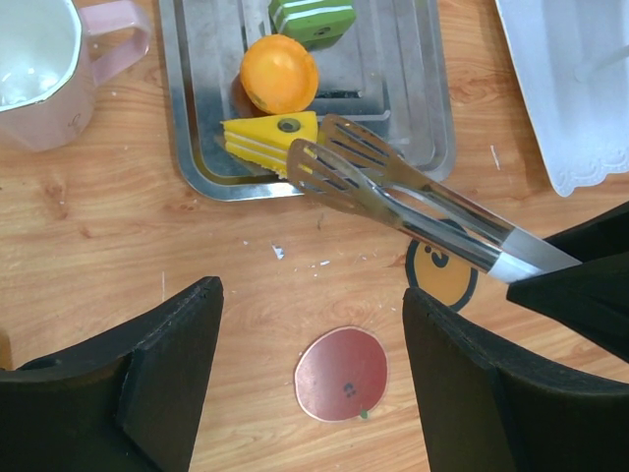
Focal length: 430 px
Q: how far away is the yellow wedge near (268, 138) from the camera in this shot
Tell me briefly.
A: It's roughly 31.2 centimetres from the lens.
Q: Tell me the distance between the camera and the steel tray near (400, 88). Tell me briefly.
A: The steel tray near (400, 88) sits about 40.3 centimetres away.
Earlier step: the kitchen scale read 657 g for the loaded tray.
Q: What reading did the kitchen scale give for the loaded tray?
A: The kitchen scale read 657 g for the loaded tray.
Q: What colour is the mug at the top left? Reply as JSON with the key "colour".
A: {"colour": "pink"}
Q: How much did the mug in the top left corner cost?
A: I can't tell the mug's price from a photo.
Q: the depth at the orange ball near (279, 72)? Tell me briefly.
A: 32.7 centimetres.
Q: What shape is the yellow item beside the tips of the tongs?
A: A wedge, like a cake slice
